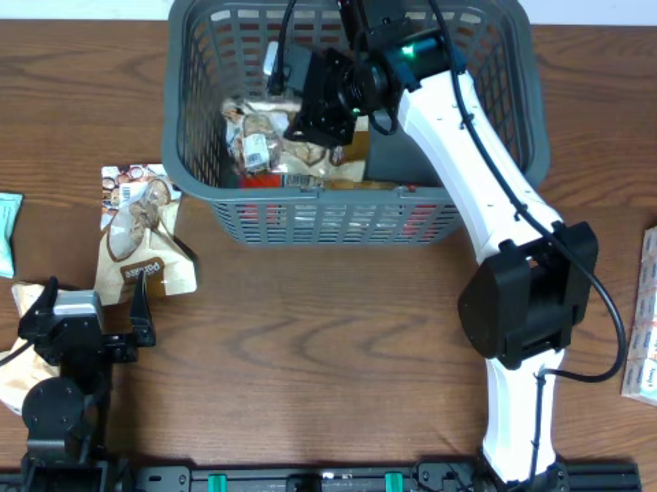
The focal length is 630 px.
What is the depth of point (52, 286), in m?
0.736
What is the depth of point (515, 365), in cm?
55.6
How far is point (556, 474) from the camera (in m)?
0.681
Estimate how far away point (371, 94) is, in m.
0.612
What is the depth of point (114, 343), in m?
0.685
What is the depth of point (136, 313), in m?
0.704
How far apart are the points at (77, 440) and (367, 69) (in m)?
0.455
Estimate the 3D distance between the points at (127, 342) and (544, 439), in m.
0.453
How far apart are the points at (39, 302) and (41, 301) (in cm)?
0.3
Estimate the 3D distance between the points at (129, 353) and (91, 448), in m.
0.112
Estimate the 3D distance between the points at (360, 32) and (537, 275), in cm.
30.5
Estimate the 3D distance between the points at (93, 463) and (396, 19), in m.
0.546
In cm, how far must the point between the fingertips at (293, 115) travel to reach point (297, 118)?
8.8
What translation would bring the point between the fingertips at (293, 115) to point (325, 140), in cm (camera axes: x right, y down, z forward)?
3.8, 4.5, -7.0
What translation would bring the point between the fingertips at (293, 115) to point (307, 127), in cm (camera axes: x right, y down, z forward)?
1.5, 3.3, -8.6
